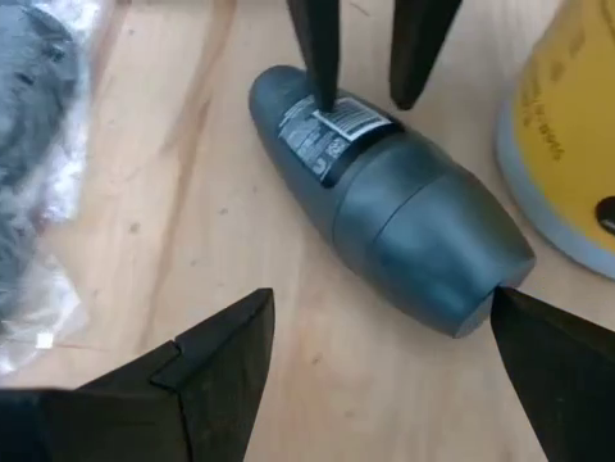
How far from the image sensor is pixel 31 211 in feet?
0.516

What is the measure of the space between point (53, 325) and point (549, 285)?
17.0 centimetres

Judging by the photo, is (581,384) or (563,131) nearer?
(581,384)

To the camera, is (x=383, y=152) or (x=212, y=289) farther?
(x=212, y=289)

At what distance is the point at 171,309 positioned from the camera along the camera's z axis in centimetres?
14.5

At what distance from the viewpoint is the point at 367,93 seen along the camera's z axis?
0.567 ft

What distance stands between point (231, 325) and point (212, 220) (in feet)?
0.261

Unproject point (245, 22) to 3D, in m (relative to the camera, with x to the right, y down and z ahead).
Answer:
(-0.028, -0.094, 0.190)

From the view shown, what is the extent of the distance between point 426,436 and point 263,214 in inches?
3.64

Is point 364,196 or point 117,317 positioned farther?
point 117,317

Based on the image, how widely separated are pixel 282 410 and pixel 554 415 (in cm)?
8.0

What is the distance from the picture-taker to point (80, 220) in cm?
15.9

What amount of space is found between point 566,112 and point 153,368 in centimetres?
11.7

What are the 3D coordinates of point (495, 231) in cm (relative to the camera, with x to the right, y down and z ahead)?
(5.0, 0.0, 10.7)

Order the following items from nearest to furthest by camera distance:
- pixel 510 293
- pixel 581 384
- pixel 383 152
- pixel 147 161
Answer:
1. pixel 581 384
2. pixel 510 293
3. pixel 383 152
4. pixel 147 161

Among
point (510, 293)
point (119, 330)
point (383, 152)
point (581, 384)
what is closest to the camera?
point (581, 384)

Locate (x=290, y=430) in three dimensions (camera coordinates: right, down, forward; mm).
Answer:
(-5, 62, 128)

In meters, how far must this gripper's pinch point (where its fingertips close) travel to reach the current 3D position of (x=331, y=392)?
0.042

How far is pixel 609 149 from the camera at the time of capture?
3.98 inches

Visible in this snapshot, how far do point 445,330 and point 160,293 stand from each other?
9.5 cm

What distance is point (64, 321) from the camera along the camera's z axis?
145 mm

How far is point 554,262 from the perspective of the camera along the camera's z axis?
0.466 ft

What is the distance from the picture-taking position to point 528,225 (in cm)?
14.7

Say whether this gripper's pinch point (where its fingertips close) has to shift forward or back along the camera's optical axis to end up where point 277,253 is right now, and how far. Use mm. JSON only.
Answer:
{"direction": "forward", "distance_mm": 42}

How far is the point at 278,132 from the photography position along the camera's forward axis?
13.9 cm

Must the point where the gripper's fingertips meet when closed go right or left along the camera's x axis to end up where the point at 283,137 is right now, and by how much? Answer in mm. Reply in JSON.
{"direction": "left", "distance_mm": 27}

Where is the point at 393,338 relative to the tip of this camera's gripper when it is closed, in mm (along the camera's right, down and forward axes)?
(9, 17, 29)
